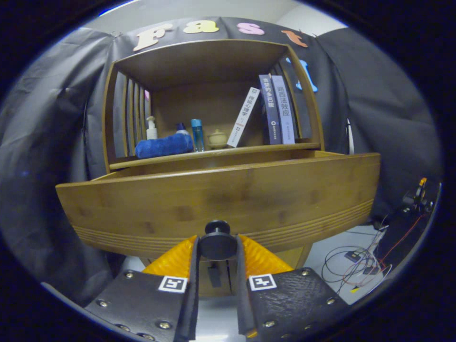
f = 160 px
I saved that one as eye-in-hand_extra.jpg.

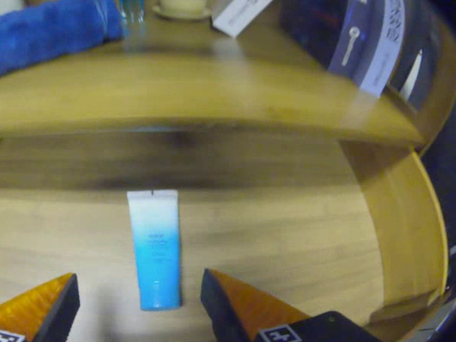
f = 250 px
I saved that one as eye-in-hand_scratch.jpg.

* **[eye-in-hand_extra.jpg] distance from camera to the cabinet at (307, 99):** 33.6cm
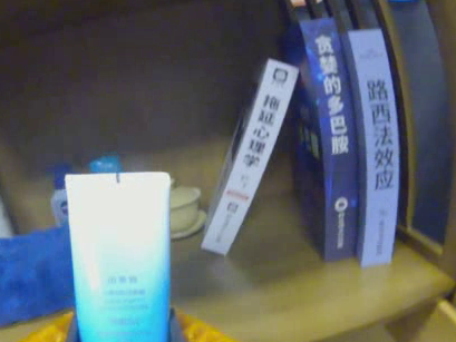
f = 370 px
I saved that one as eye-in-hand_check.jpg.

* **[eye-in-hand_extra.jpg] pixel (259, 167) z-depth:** 14.4cm
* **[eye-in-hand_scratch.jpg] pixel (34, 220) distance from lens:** 15.7cm
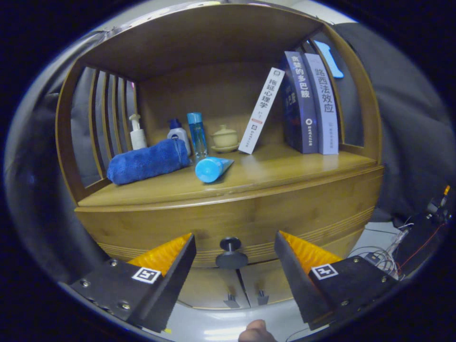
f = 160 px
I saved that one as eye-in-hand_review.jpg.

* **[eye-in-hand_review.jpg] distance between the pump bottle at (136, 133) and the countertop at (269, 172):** 39.8cm
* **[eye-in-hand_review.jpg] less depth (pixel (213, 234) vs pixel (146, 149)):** pixel (213, 234)
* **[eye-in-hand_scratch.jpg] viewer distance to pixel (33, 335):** 5.0cm
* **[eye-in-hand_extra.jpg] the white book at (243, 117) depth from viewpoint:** 48.3cm
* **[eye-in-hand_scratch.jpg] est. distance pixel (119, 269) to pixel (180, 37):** 27.6cm
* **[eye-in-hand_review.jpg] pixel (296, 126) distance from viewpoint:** 29.9cm
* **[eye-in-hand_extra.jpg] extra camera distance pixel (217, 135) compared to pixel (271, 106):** 13.3cm
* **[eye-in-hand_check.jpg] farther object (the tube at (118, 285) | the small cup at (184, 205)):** the small cup
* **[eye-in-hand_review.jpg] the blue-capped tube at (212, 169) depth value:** 18.4cm
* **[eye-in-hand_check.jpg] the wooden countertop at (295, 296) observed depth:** 32.7cm
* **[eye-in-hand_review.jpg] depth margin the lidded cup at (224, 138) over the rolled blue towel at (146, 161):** 13.6cm
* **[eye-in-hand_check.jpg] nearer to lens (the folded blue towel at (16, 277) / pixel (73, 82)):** the folded blue towel at (16, 277)
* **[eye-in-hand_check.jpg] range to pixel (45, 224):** 53.4cm
